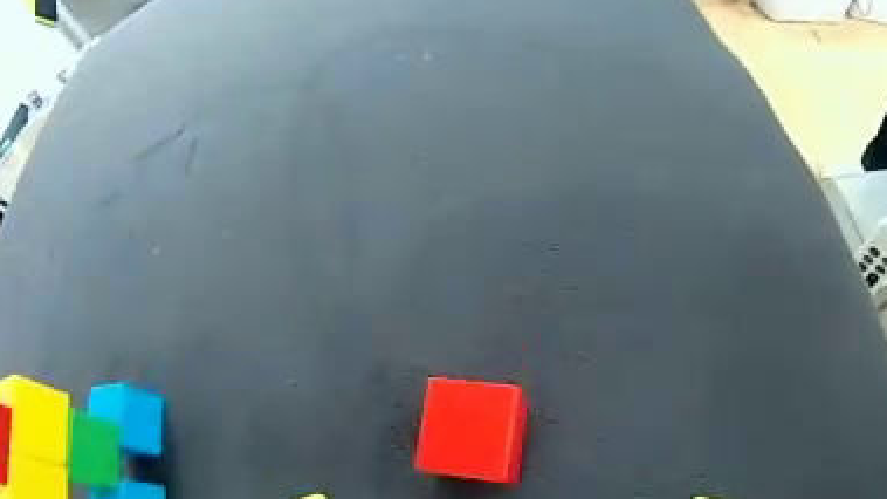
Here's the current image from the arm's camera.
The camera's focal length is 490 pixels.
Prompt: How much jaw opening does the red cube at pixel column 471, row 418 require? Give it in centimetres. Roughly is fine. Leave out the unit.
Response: 3

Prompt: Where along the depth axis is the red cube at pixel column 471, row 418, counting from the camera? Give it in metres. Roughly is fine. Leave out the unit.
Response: 0.15

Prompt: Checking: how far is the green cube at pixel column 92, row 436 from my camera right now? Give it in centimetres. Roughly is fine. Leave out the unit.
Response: 15

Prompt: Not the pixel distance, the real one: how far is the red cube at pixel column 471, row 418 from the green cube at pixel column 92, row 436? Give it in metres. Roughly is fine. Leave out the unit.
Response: 0.16

